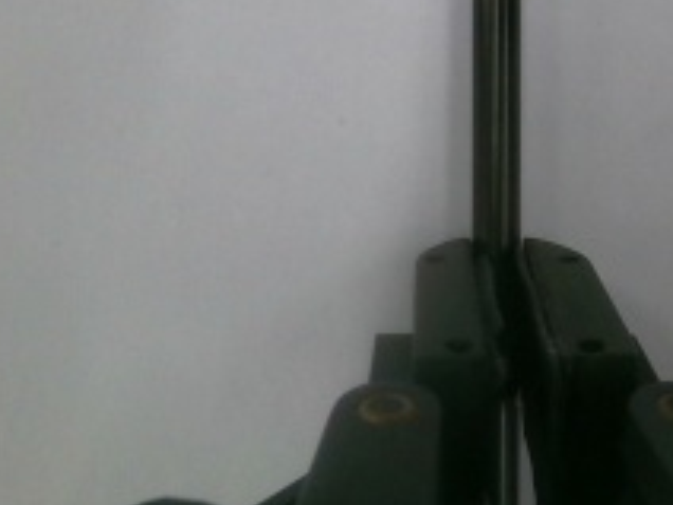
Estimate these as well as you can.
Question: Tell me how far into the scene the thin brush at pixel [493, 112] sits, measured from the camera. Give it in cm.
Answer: Close to 9.7 cm.

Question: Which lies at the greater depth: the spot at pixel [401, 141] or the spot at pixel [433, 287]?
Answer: The spot at pixel [401, 141] is more distant.

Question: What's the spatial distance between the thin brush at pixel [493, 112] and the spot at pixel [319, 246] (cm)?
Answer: About 3.4 cm apart.

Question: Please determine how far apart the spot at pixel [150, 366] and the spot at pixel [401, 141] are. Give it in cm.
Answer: Around 5.3 cm.

